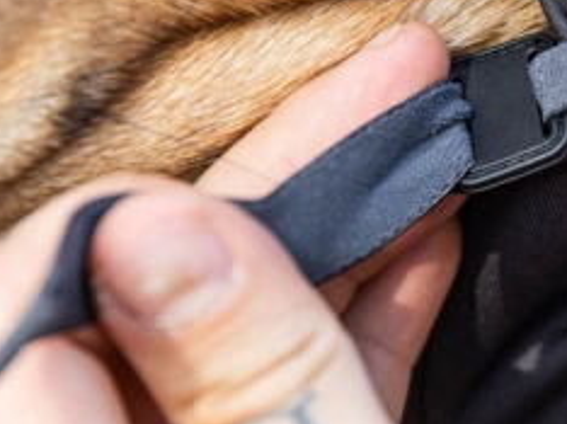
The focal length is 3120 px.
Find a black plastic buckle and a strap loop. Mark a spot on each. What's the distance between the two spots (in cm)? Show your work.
Black plastic buckle: pixel (507, 117), depth ≈ 44.3 cm
Strap loop: pixel (464, 129), depth ≈ 43.9 cm
Difference across the image ≈ 0.6 cm
Depth difference = 44.3 − 43.9 = 0.4 cm
Distance = √(difference across the image² + depth difference²) = √(0.6² + 0.4²) = 0.7 cm
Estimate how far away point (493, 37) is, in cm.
45.6
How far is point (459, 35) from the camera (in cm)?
45.4
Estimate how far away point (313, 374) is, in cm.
39.6
